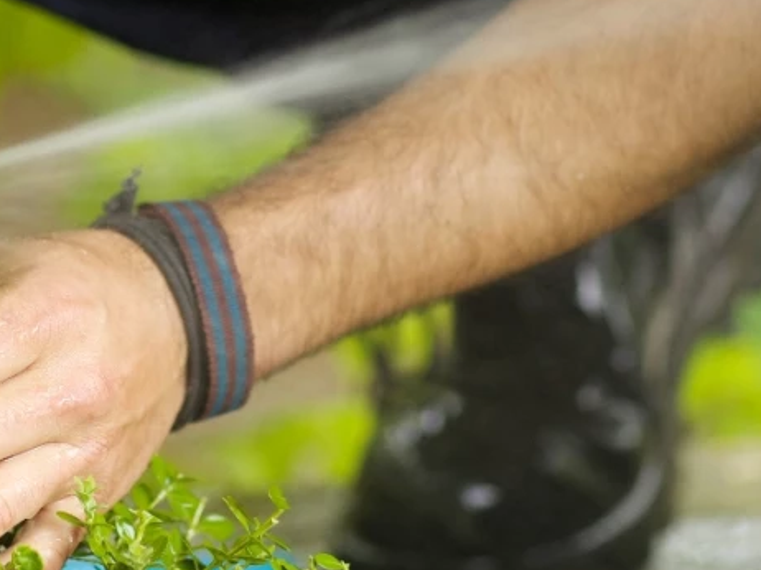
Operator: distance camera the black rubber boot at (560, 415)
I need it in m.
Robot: Roughly 1.324 meters
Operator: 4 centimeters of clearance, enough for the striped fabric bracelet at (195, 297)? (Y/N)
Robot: Y
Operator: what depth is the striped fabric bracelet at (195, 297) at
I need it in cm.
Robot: Roughly 92.7 centimeters
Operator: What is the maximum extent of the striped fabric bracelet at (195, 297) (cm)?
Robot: Roughly 8.5 centimeters
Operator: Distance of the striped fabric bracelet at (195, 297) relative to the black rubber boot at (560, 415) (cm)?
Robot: Roughly 43.7 centimeters
